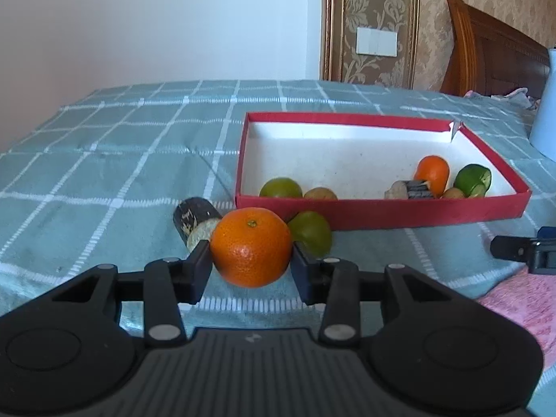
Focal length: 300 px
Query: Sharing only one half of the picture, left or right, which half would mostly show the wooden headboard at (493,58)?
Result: right
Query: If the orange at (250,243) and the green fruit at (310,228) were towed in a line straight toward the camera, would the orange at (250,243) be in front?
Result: yes
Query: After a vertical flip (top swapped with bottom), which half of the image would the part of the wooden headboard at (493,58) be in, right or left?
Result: right
